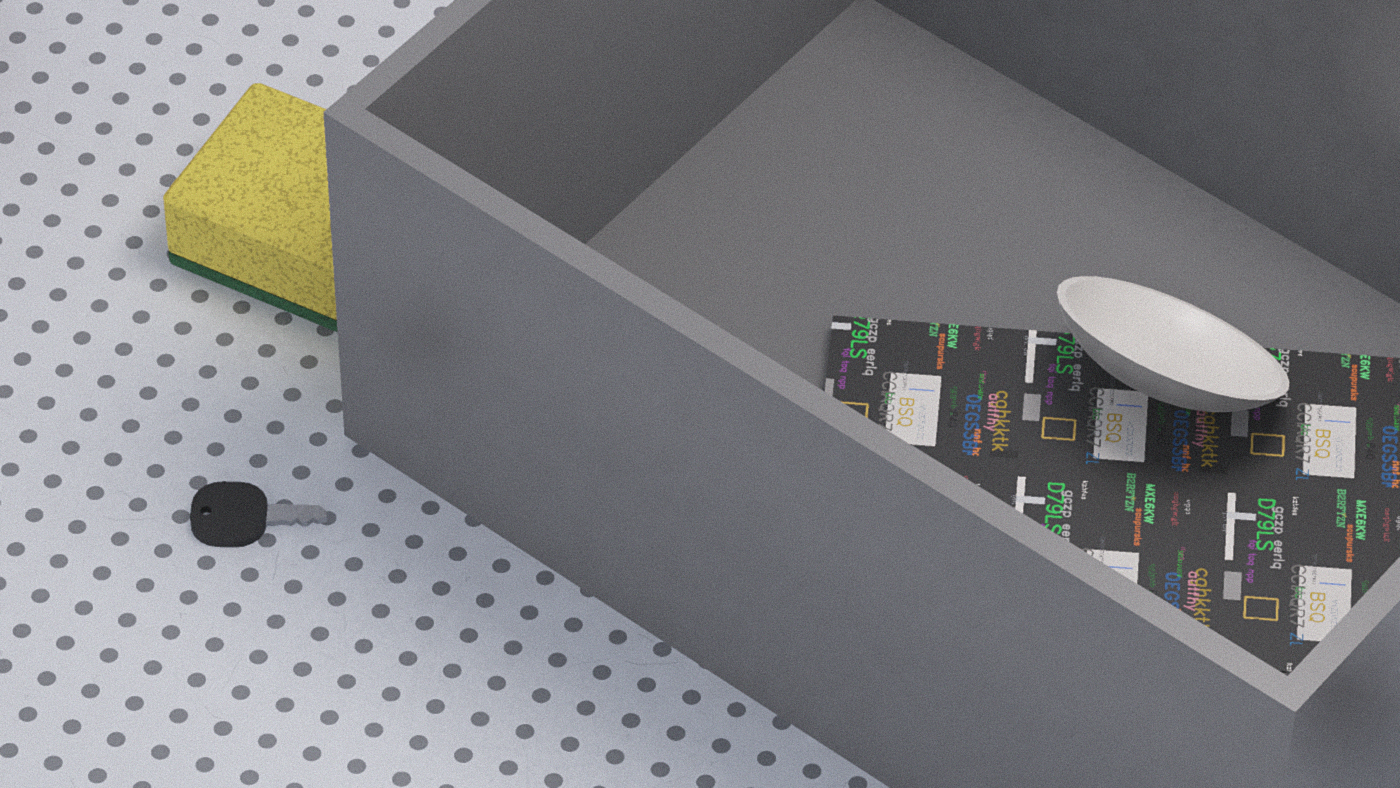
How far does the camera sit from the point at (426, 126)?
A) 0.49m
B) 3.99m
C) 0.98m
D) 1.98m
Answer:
D)
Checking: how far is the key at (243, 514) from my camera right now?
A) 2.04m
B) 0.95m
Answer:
A)
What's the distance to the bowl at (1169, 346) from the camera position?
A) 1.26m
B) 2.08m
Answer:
B)
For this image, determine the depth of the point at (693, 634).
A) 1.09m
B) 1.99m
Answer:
B)
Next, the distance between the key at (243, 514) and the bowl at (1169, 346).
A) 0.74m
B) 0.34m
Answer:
B)
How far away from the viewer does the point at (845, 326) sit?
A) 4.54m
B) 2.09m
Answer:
B)
